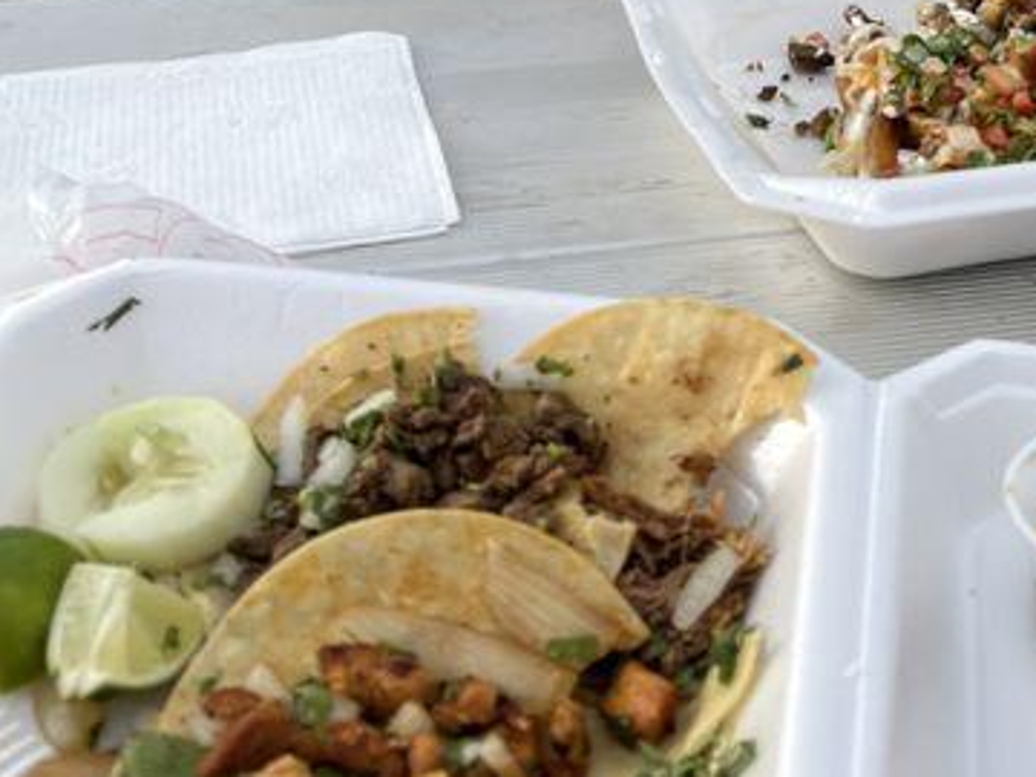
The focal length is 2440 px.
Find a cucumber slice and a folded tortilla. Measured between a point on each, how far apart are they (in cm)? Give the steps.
Cucumber slice: at (156, 482), depth ≈ 52.9 cm
Folded tortilla: at (392, 608), depth ≈ 49.9 cm
Gap in the image plane ≈ 6.1 cm
Depth gap = 52.9 - 49.9 = 3.0 cm
Distance = sqrt(gap in the image plane^2 + depth gap^2) = sqrt(6.1^2 + 3.0^2) = 6.8 cm
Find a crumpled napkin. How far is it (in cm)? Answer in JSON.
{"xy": [231, 142], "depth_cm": 74.0}
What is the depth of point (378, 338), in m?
0.55
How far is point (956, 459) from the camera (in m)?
0.56
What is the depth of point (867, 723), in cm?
45.9
